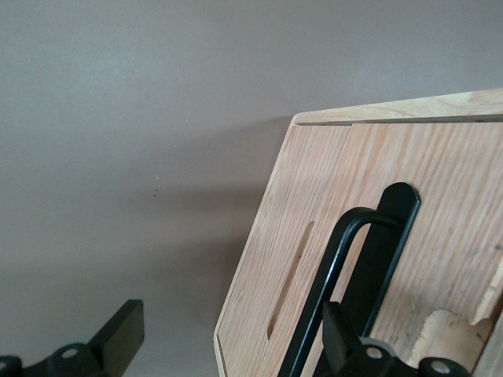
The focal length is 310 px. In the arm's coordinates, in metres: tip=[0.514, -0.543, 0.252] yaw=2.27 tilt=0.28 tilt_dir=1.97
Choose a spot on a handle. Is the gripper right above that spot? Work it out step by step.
Handle: at (346, 291)
Going straight down, the gripper lands at: (192, 188)
Offset right in the image ≈ 0.075 m
Offset up in the image ≈ -0.019 m
Image right, in the arm's axes = (cos(yaw), sin(yaw)) = (cos(2.27), sin(2.27)) = (-0.644, 0.765)
Image up, in the arm's axes = (-sin(yaw), cos(yaw)) = (-0.765, -0.644)
Move = offset right × image right + offset up × image up = 0.075 × (-0.644, 0.765) + (-0.019) × (-0.765, -0.644) = (-0.034, 0.070) m
Target = tip + move = (0.514, -0.543) + (-0.034, 0.070) = (0.480, -0.473) m
Length of the move = √((-0.034)² + 0.070²) = 0.078 m
Lined up (within 0.02 m)? 0.078 ≥ 0.02, so no
